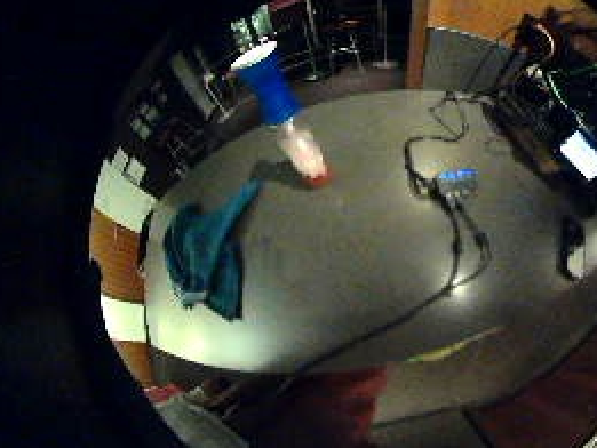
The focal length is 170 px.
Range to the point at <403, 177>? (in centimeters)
around 29.8 cm
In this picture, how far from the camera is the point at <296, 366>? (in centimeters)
around 27.6 cm
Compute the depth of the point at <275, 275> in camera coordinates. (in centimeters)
around 35.2 cm
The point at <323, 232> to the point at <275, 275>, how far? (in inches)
around 5.2 in
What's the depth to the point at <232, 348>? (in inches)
around 13.9 in
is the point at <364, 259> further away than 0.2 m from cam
yes
